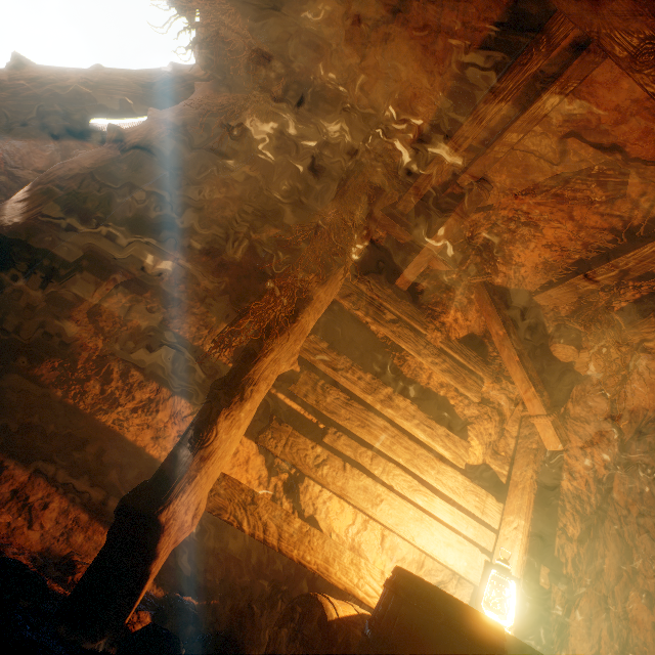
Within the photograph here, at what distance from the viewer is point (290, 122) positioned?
11.8ft

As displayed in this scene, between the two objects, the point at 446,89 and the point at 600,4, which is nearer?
the point at 600,4

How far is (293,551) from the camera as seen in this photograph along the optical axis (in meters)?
2.33

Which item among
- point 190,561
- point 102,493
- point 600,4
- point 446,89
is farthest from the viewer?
point 446,89

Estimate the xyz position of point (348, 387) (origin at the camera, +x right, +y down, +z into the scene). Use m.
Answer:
(0.19, 0.54, 2.97)

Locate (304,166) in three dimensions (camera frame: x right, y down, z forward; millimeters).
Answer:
(-245, -1718, 3490)

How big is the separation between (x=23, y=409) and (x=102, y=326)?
2.52 feet

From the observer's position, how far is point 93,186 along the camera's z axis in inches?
99.0

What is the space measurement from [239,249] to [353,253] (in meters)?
1.17

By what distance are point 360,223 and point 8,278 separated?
279 centimetres

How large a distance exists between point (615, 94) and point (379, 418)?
309 centimetres

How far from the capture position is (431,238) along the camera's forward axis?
3.39m

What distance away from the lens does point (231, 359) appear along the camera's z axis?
3.05 m

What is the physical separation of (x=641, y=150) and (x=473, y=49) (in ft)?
5.11

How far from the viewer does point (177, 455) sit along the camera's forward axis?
2.01 m

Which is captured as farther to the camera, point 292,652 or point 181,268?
point 181,268

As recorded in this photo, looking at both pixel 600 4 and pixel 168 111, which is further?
pixel 168 111

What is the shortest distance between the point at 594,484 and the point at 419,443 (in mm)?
2287

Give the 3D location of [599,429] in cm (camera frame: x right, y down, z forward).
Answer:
(324, 121, 391)

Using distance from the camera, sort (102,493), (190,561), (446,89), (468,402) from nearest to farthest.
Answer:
(102,493) < (190,561) < (446,89) < (468,402)

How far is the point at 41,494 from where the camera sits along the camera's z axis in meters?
2.25

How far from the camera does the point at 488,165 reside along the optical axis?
3021 millimetres

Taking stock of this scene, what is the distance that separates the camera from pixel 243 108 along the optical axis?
9.24 feet
